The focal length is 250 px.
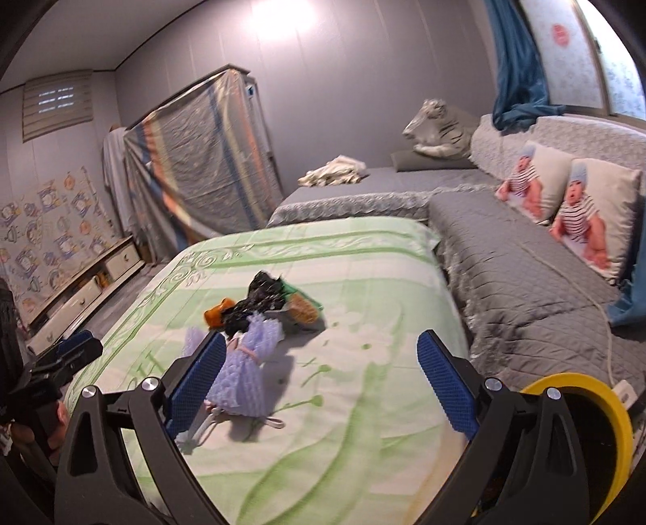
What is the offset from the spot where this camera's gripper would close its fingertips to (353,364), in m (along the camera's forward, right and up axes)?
(0.142, 0.035, -0.083)

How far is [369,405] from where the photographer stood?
221 mm

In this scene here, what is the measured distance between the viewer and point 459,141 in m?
1.646

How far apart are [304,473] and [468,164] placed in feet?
7.042

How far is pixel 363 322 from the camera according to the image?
1.093 ft

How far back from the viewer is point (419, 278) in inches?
16.11

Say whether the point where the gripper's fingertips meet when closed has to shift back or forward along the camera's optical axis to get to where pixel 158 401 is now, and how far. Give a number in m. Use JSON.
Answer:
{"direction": "back", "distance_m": 0.069}

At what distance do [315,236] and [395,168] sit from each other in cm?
154.8

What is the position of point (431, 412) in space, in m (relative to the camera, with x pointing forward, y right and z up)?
(0.199, 0.109, -0.151)

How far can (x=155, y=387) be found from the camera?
63 mm

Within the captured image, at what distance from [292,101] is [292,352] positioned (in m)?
2.307

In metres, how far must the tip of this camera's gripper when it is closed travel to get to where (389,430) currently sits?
0.152

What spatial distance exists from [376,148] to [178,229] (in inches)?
81.79

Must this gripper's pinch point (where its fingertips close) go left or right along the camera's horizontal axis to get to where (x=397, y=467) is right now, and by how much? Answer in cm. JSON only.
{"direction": "right", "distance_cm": 6.5}

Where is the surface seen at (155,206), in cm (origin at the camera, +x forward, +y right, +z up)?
(213.1, -176.6, 59.3)

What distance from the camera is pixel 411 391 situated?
22.5 cm

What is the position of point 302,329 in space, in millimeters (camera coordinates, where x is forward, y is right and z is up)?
(343, -30, -95)

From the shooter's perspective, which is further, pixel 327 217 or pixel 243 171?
pixel 243 171

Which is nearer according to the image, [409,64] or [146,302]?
[146,302]

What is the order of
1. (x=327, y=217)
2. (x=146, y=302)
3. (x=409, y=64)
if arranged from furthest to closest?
(x=409, y=64) > (x=327, y=217) > (x=146, y=302)

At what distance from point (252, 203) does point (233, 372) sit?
1.899 m

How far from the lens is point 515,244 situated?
0.623m

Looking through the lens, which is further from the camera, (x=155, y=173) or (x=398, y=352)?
(x=155, y=173)

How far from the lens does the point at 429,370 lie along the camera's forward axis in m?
0.094

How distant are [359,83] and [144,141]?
214.3 cm

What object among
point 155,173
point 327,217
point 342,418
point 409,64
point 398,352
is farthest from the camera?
point 155,173

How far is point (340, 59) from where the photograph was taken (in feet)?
5.485
